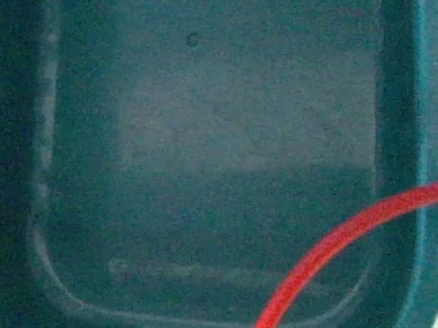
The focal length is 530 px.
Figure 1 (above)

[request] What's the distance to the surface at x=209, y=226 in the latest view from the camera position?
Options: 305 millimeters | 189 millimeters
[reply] 189 millimeters
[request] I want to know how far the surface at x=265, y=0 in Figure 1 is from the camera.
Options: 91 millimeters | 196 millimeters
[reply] 196 millimeters
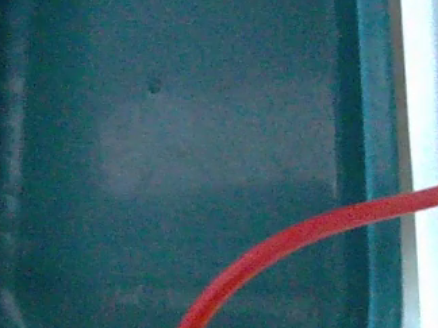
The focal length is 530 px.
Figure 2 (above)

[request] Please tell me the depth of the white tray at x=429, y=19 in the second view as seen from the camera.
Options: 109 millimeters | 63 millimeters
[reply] 109 millimeters
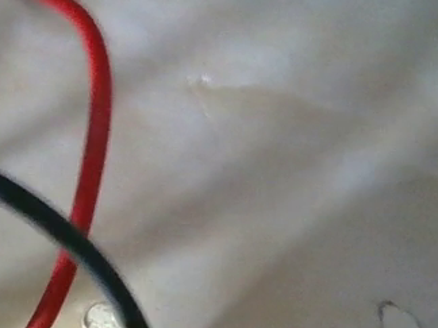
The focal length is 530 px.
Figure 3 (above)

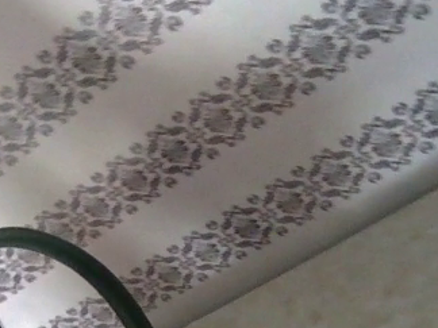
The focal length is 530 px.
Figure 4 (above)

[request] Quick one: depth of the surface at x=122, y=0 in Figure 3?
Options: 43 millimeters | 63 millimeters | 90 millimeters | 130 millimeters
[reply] 90 millimeters
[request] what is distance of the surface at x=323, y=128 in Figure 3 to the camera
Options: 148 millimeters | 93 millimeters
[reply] 93 millimeters
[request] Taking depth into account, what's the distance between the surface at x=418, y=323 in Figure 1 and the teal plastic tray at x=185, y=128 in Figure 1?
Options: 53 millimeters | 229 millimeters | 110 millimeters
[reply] 110 millimeters
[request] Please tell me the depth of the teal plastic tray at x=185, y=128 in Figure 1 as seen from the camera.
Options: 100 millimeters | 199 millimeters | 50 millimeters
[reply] 199 millimeters
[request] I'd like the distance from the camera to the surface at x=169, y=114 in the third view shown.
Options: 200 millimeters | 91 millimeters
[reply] 91 millimeters
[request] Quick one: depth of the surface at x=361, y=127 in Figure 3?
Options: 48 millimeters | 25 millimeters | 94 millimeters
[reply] 94 millimeters
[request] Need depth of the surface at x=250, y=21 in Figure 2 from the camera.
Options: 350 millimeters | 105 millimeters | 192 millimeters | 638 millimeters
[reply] 192 millimeters
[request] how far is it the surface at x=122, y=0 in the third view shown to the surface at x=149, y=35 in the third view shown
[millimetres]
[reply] 8 millimeters
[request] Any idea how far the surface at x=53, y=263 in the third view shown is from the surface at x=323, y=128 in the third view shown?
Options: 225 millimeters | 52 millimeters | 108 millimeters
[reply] 52 millimeters
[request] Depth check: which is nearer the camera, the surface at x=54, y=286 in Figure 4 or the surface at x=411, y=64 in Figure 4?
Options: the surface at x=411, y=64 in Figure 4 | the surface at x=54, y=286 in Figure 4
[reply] the surface at x=411, y=64 in Figure 4
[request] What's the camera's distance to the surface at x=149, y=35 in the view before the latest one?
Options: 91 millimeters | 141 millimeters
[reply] 91 millimeters
